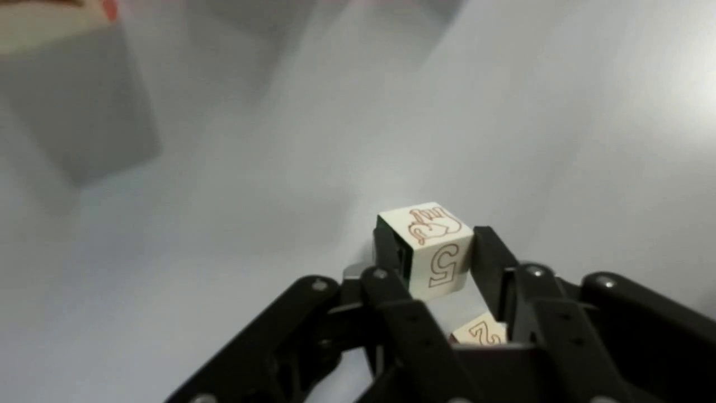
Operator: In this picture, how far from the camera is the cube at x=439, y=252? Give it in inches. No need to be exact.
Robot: ~6 in
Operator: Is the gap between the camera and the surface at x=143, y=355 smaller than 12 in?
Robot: yes
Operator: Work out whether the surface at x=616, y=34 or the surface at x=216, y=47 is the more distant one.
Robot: the surface at x=616, y=34
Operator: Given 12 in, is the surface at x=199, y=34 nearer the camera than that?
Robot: yes
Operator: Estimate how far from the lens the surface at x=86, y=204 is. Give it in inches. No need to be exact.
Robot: ~6 in
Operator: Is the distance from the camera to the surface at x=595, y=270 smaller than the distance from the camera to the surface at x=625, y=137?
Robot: no
